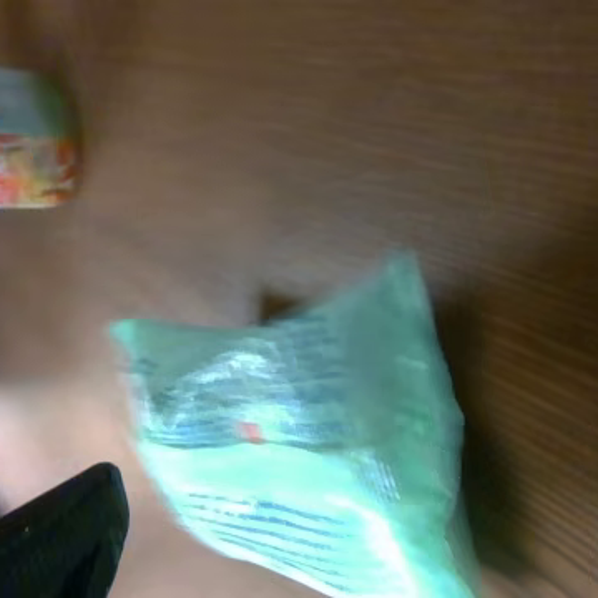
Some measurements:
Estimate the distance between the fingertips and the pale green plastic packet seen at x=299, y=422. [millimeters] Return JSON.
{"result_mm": 37}

